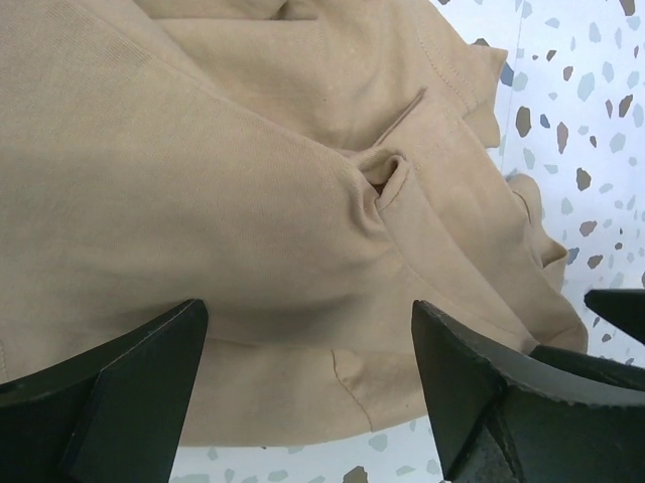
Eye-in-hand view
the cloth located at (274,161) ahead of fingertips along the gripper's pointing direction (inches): 1.3
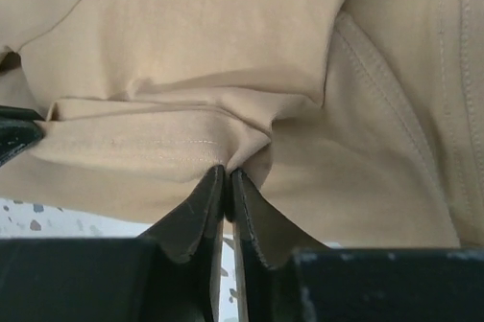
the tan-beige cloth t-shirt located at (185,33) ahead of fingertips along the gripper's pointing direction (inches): 2.8
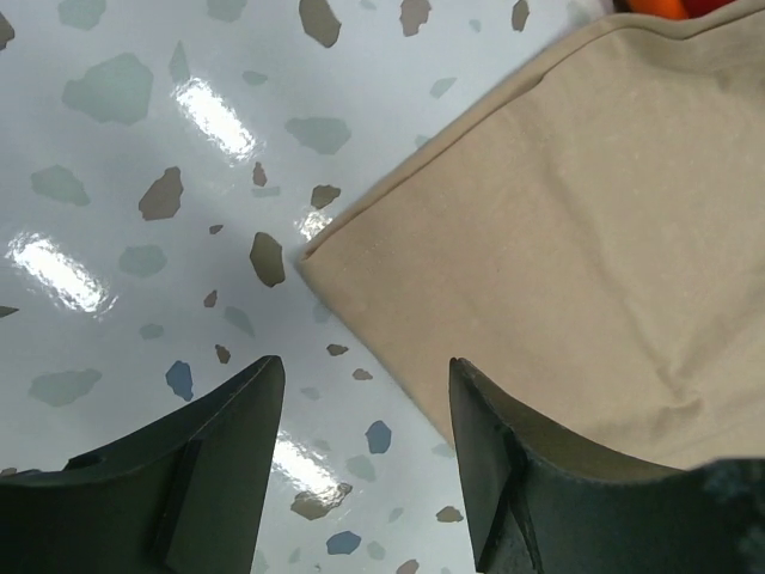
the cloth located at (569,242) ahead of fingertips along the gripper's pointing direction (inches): 3.5
